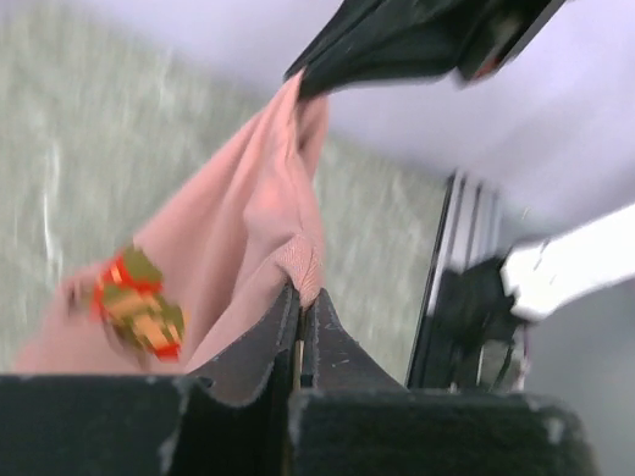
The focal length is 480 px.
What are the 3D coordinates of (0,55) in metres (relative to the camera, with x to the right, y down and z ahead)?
(-0.436, -0.251, 0.660)

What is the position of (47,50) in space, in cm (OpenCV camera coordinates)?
(-38.9, -27.0, 68.9)

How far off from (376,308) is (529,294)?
20.1 cm

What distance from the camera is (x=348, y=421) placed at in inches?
1.26

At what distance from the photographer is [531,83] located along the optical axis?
637 mm

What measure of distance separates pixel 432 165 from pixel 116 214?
1.621ft

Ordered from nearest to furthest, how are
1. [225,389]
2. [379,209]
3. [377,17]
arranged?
1. [225,389]
2. [377,17]
3. [379,209]

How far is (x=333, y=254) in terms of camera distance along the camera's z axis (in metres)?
0.646

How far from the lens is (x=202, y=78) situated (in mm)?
751

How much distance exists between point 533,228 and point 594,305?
0.152 m

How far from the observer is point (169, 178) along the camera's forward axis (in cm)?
63.4

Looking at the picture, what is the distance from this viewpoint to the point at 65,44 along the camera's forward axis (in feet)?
2.315

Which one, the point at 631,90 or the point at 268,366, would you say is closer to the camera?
the point at 268,366

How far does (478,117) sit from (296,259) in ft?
2.075

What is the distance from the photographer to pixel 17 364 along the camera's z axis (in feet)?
1.529

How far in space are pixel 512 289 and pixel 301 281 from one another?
410mm

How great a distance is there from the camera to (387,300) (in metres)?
0.632

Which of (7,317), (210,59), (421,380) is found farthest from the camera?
(210,59)

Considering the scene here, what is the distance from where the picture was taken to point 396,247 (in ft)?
2.243

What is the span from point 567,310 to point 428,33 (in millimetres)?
638

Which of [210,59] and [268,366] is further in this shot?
[210,59]

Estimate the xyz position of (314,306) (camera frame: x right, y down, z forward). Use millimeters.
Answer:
(-1, 17, 121)

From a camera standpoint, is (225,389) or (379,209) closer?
(225,389)
